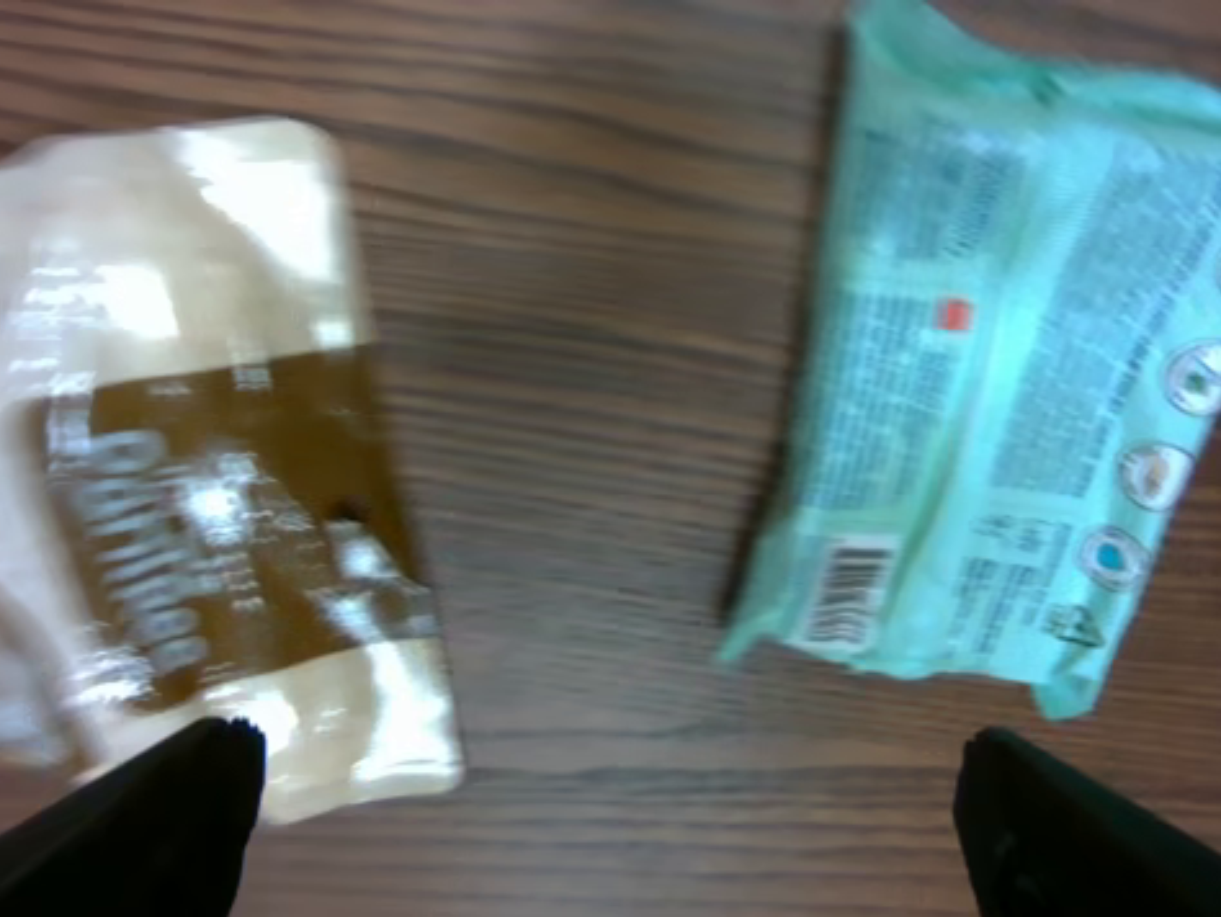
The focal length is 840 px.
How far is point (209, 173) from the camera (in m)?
0.160
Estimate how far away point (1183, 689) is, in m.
0.191
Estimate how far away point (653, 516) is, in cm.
18.2
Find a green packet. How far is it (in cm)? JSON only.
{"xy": [1067, 197], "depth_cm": 13.3}
